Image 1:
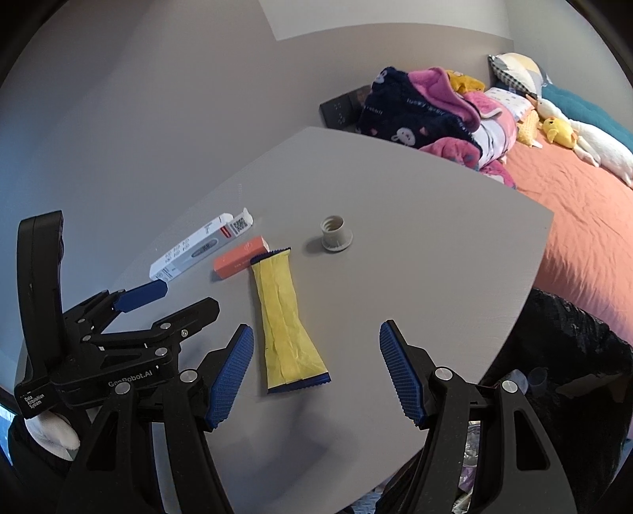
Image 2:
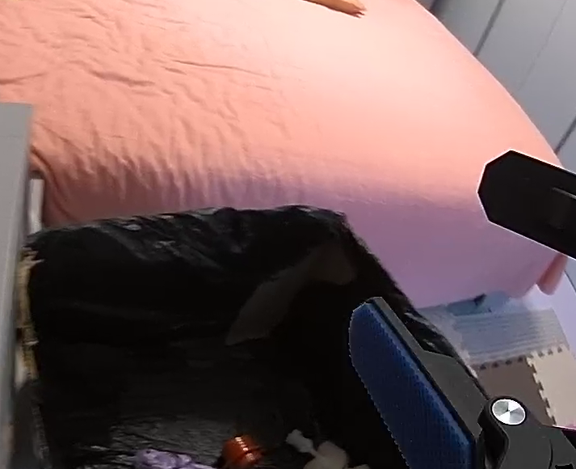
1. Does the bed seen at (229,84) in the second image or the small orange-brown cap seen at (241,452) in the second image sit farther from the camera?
The bed.
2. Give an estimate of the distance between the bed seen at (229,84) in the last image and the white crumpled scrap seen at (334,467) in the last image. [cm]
77.6 centimeters.
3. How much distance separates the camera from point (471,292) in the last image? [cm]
141.0 centimeters.
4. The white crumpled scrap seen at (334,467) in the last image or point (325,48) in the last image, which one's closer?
The white crumpled scrap seen at (334,467) in the last image.
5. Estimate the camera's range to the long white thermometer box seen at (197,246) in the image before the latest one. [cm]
29.4 centimeters.
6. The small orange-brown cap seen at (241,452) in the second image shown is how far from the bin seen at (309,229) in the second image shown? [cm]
23.9 centimeters.
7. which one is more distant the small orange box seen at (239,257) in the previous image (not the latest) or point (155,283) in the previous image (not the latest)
The small orange box seen at (239,257) in the previous image (not the latest).
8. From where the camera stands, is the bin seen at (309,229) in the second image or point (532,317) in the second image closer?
The bin seen at (309,229) in the second image.
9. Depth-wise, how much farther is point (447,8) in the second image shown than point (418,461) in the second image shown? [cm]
243.8 centimeters.
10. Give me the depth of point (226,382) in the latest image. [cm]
56.8 centimeters.
